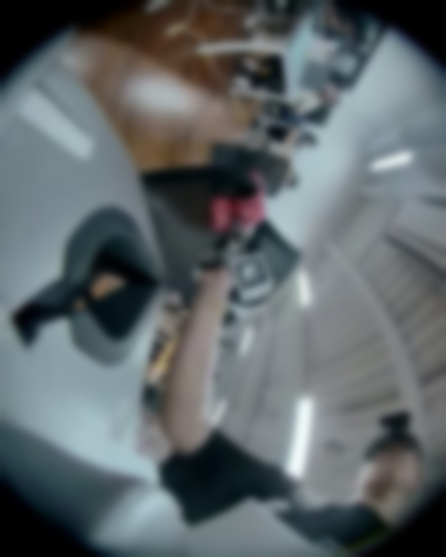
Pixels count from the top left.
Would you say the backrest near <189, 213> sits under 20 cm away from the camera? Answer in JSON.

{"answer": false}

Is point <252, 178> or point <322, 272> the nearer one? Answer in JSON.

{"answer": "point <252, 178>"}

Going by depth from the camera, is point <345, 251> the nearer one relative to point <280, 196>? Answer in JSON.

{"answer": true}

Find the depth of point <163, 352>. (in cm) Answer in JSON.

{"answer_cm": 129}

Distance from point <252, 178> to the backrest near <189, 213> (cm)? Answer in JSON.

{"answer_cm": 18}

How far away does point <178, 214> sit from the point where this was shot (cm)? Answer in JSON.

{"answer_cm": 32}

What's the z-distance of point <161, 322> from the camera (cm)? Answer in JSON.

{"answer_cm": 260}

